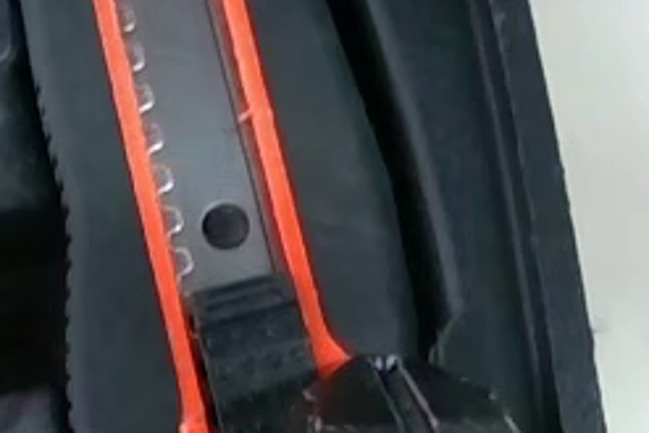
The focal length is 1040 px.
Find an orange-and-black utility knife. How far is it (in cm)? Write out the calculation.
Pixel: (206, 318)
Endpoints: (70, 257), (393, 215)
Size in the image = √((393 - 70)² + (257 - 215)²) = 326 px
True size ≈ 3.5 cm
Distance = focal length × true size / size in the image = 1040 × 3.5 / 326 = 11.2 cm
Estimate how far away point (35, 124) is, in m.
0.119
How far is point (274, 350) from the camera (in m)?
0.105
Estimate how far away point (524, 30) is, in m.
0.106
